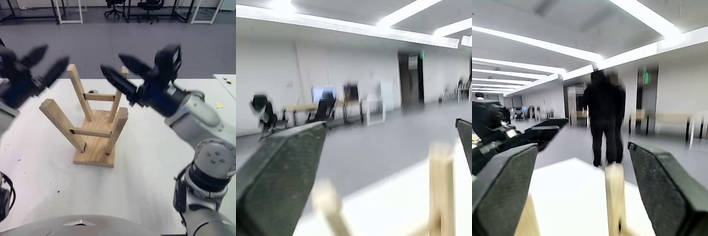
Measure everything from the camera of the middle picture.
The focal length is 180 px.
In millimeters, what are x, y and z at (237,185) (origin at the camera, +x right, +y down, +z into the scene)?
(-32, 19, 55)

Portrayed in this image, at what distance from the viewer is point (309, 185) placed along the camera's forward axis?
0.270ft

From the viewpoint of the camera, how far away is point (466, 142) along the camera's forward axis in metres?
0.081

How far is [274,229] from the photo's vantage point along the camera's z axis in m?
0.062

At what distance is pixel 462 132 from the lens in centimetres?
8.4

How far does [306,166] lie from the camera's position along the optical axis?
0.261ft

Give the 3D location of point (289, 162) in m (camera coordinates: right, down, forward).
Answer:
(-0.023, 0.016, 0.069)

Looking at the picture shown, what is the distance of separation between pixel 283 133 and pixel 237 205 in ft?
0.095

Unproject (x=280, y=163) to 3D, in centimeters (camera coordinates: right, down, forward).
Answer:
(-2.5, 1.6, 6.5)

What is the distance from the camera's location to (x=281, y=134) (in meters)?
0.073

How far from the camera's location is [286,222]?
67 millimetres

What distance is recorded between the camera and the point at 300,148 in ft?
0.250

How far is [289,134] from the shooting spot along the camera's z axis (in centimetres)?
7.3

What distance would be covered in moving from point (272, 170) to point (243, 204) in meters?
0.012
